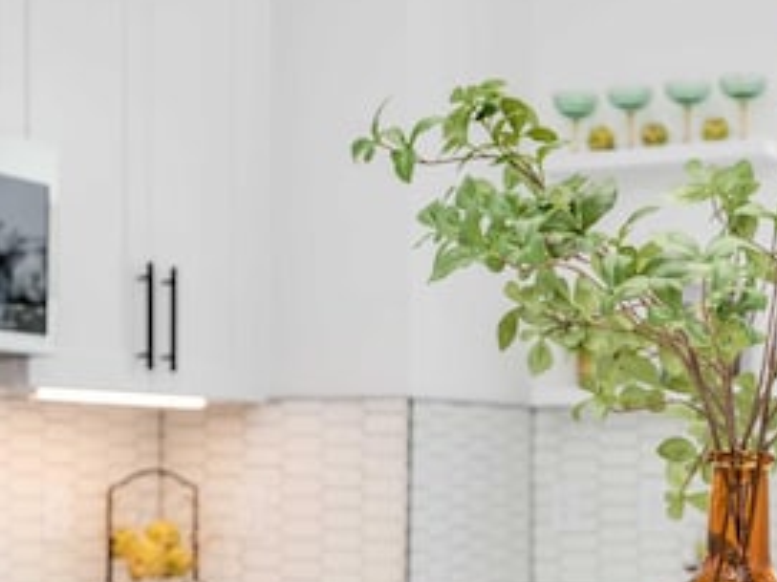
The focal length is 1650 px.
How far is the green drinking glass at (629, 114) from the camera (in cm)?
430.1
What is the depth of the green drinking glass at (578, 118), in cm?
428.9
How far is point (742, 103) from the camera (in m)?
4.195
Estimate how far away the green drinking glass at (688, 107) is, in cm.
428.5
